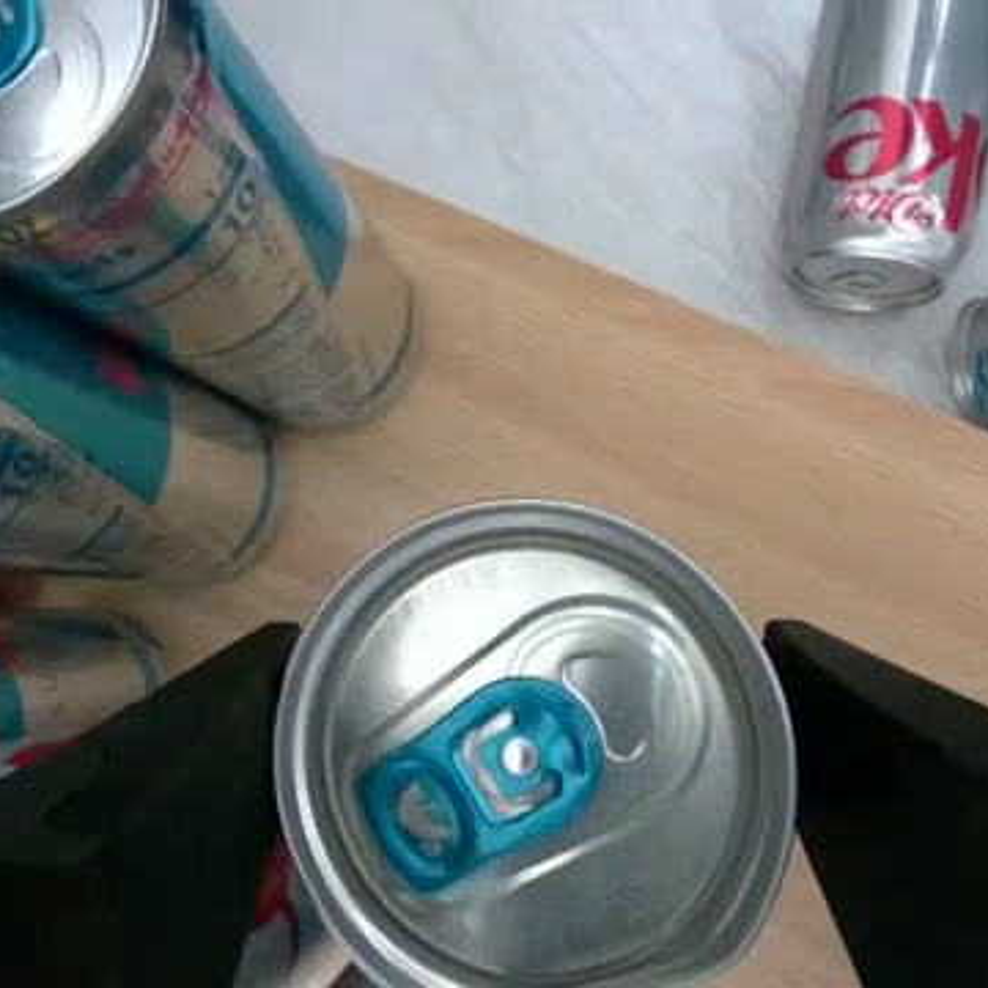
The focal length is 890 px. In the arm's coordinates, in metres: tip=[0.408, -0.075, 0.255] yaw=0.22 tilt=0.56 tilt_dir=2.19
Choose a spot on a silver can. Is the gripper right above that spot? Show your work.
Silver can: pixel (536, 756)
Spot straight below the gripper: (520, 657)
Offset right in the image: about 0.005 m
Offset up in the image: about -0.009 m
Image right, in the arm's axes = (cos(yaw), sin(yaw)) = (cos(0.22), sin(0.22)) = (0.976, 0.218)
Image up, in the arm's axes = (-sin(yaw), cos(yaw)) = (-0.218, 0.976)
Move = offset right * image right + offset up * image up = 0.005 * (0.976, 0.218) + (-0.009) * (-0.218, 0.976) = (0.007, -0.008) m
Goal = tip + move = (0.408, -0.075) + (0.007, -0.008) = (0.415, -0.083) m
Length of the move = sqrt(0.007^2 + (-0.008)^2) = 0.011 m
Lined up (within 0.02 m)? 0.011 < 0.02, so yes
